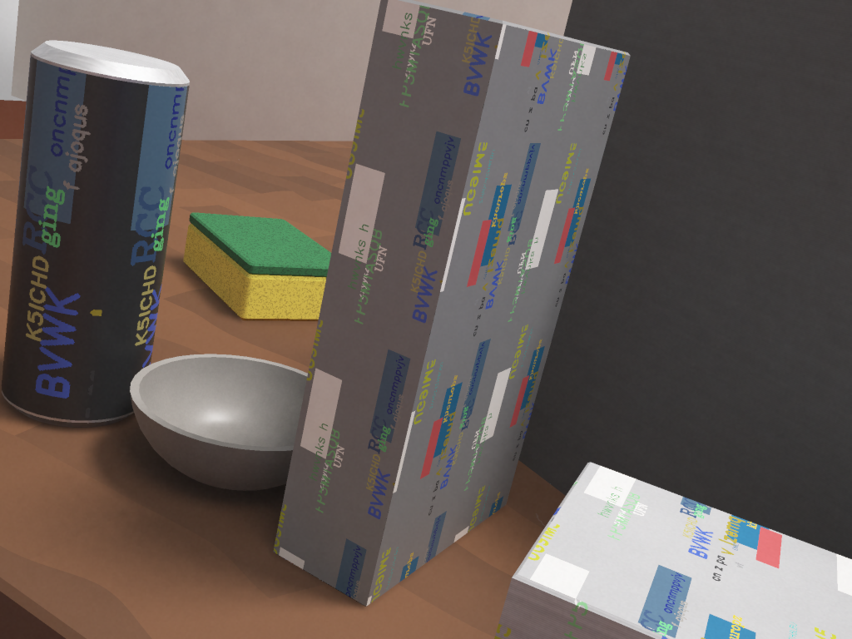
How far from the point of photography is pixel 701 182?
330 millimetres

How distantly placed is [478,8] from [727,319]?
12.153 feet

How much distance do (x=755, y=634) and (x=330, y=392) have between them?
0.135 m

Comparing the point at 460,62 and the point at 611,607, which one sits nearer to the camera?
the point at 611,607

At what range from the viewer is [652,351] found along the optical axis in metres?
0.349

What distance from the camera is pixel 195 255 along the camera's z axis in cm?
54.7

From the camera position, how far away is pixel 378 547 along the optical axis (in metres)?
0.278

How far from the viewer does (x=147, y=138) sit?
0.320m

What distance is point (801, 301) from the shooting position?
0.300 m

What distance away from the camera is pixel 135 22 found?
4662 mm

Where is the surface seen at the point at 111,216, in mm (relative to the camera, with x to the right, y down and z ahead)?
(-108, -35, 323)

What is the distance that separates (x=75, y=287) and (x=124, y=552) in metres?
0.097

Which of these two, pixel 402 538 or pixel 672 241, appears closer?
pixel 402 538

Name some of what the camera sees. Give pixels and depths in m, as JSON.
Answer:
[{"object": "can", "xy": [90, 230], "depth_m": 0.322}, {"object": "sponge", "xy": [258, 265], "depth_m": 0.487}]

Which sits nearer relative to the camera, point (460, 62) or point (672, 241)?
point (460, 62)

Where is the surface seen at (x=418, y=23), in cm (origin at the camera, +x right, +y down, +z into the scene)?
(-0.2, -7.7, 24.4)

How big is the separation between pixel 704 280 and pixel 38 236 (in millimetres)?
232

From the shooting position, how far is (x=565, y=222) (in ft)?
1.033
